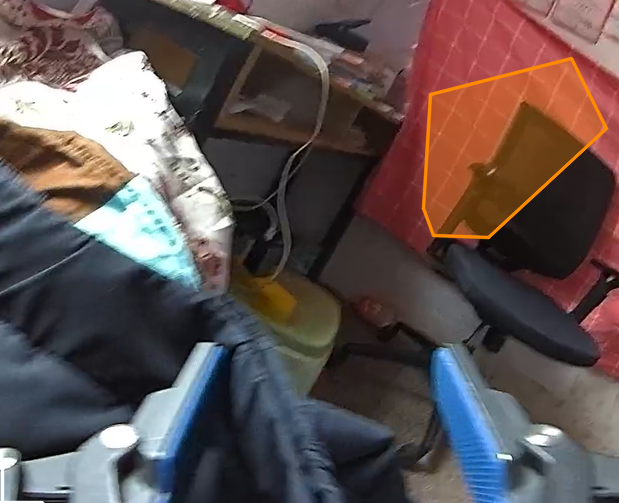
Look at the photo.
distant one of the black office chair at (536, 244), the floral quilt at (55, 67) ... the black office chair
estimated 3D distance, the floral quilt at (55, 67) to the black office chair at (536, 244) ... 1293 millimeters
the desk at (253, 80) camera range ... 635 millimeters
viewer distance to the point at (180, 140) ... 471 millimeters
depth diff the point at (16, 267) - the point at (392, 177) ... -1360 millimeters
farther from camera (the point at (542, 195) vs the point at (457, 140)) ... the point at (457, 140)
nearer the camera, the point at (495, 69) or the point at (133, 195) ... the point at (133, 195)
